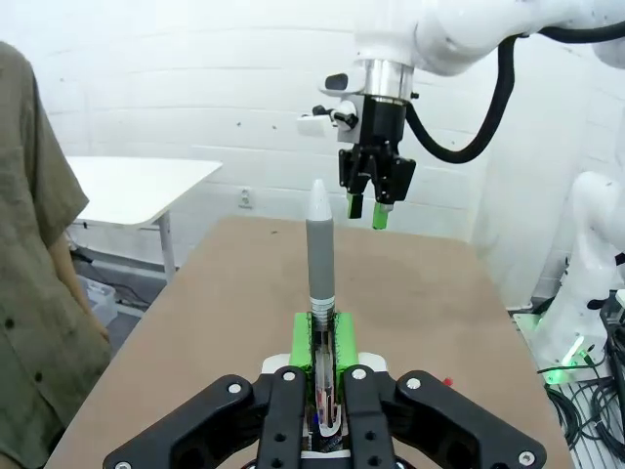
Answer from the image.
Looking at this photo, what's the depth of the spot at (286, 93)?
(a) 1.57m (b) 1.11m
a
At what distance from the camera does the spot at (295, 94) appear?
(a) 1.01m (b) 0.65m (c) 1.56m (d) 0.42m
c
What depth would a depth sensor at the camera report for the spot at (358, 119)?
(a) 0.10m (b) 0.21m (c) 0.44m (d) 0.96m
c
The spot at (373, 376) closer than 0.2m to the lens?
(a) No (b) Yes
b
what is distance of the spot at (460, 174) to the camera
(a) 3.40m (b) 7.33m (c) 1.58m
c
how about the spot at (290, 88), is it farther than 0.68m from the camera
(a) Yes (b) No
a
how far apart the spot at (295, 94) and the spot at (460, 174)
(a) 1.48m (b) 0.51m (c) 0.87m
c
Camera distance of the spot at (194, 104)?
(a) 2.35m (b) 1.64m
b
